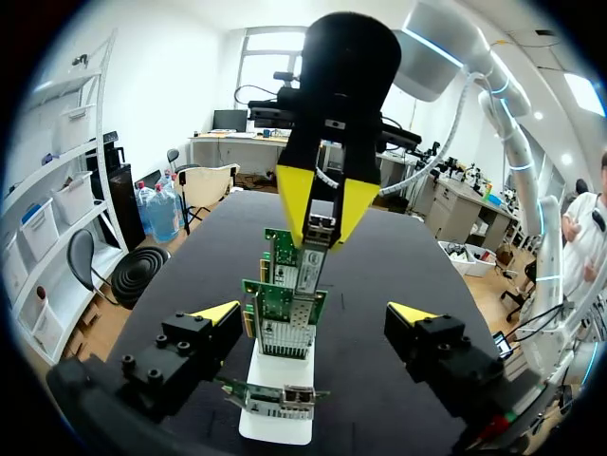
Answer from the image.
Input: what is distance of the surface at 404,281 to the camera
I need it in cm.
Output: Approximately 38.1 centimeters.
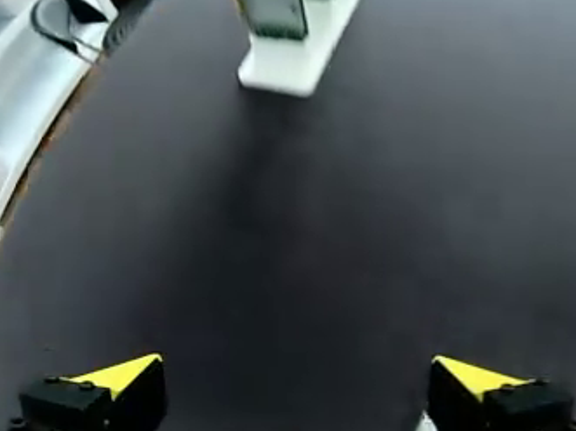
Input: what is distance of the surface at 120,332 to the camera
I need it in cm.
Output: Approximately 27.1 centimeters.
